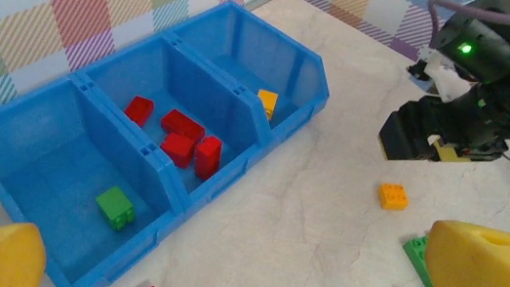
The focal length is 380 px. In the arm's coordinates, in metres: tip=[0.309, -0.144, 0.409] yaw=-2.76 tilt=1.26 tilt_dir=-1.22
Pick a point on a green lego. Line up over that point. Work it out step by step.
Green lego: at (117, 210)
Going straight down, the gripper lands: below the picture
Error right in the picture ≈ -0.113 m
Error up in the picture ≈ 0.205 m
Picture right, in the arm's axes = (cos(yaw), sin(yaw)) = (cos(-2.76), sin(-2.76)) = (-0.928, -0.372)
Picture up, in the arm's axes = (-sin(yaw), cos(yaw)) = (0.372, -0.928)
Move = error right * picture right + error up * picture up = -0.113 * (-0.928, -0.372) + 0.205 * (0.372, -0.928) = (0.181, -0.148) m
New position = tip + move = (0.309, -0.144) + (0.181, -0.148) = (0.490, -0.292) m
Distance to move = sqrt(0.181^2 + (-0.148)^2) = 0.234 m
Lined up before moving (within 0.02 m)? 0.234 >= 0.02, so no
